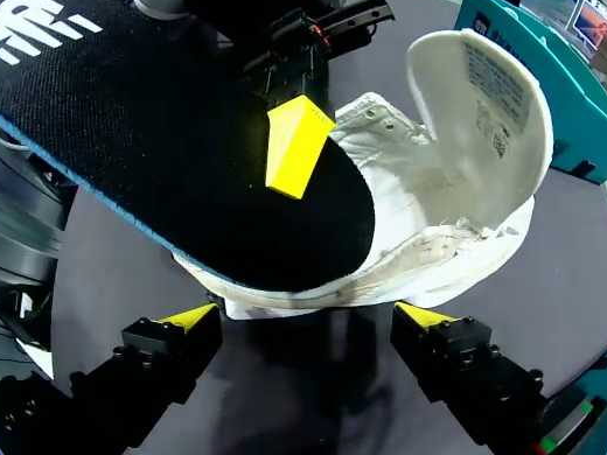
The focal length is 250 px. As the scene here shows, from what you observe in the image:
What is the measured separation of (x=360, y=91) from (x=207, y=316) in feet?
0.939

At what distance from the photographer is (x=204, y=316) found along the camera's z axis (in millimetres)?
91

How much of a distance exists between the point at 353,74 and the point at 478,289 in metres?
0.293

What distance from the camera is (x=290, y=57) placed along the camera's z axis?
107 millimetres

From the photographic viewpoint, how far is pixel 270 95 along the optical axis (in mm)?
102

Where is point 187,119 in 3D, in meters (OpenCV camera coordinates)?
(-0.038, -0.035, 0.069)

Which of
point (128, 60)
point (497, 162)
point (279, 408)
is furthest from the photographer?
point (279, 408)

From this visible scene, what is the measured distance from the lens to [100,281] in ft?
0.652

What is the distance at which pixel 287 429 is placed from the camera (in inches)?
6.00

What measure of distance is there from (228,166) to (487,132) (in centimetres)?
11.1

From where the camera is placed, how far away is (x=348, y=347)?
0.176 metres

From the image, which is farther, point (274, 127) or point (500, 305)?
point (500, 305)

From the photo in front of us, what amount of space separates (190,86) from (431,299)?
0.196m

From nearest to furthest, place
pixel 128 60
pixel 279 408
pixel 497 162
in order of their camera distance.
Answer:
pixel 128 60, pixel 497 162, pixel 279 408

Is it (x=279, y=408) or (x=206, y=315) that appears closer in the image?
(x=206, y=315)

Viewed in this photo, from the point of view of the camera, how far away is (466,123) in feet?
0.300

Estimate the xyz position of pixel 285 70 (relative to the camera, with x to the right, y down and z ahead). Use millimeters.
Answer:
(-9, -77, 104)

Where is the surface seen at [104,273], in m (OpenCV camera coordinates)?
(-0.216, 0.052, 0.202)

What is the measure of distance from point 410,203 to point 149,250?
9.26 inches

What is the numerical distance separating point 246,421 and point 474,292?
0.749ft

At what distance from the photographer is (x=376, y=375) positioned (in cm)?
16.6

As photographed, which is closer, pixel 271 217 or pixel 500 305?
pixel 271 217

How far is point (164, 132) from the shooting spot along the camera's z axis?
6.3cm
